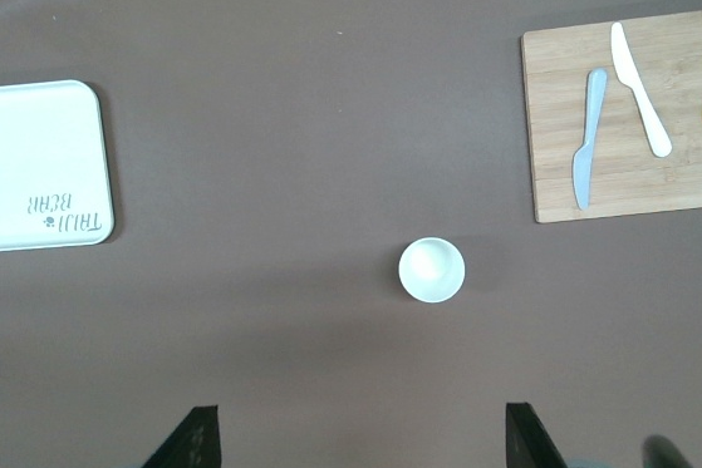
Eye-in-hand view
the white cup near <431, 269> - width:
7.8 cm
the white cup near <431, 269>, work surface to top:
6.6 cm
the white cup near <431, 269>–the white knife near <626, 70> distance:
34.3 cm
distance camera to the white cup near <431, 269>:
60.9 cm
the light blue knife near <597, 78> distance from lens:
59.6 cm
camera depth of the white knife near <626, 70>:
59.4 cm
